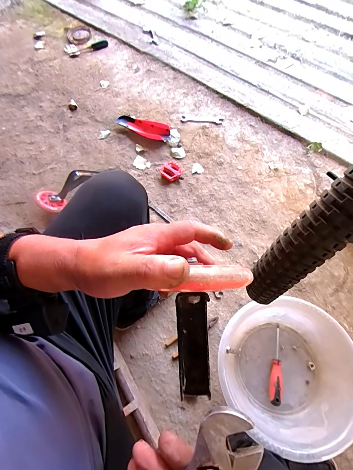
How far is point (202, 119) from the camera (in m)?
1.107
